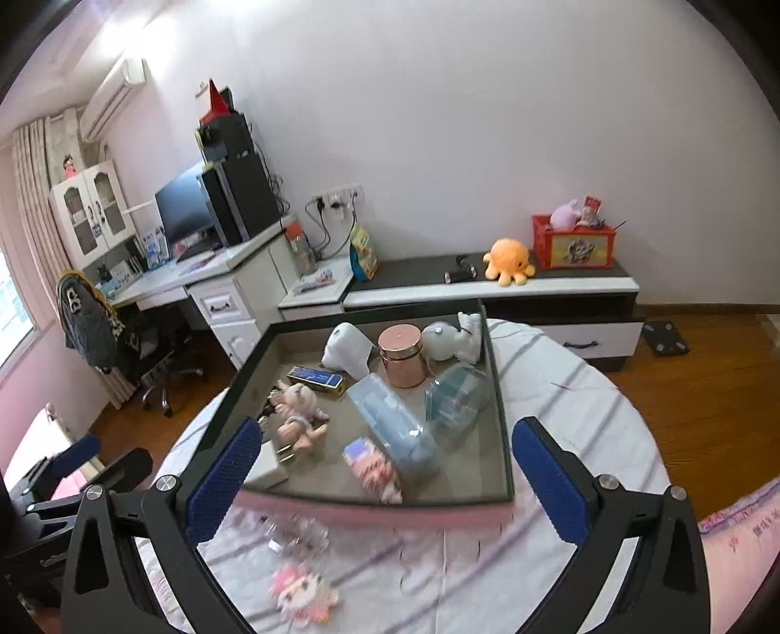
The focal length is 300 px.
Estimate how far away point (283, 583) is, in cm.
15.6
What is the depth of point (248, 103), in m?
1.012
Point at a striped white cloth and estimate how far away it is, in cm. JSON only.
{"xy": [442, 582], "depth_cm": 15.6}
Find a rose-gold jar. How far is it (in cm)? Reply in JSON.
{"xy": [399, 342], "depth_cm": 29.8}
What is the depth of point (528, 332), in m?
0.341
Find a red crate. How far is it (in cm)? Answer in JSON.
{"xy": [586, 247], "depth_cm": 92.9}
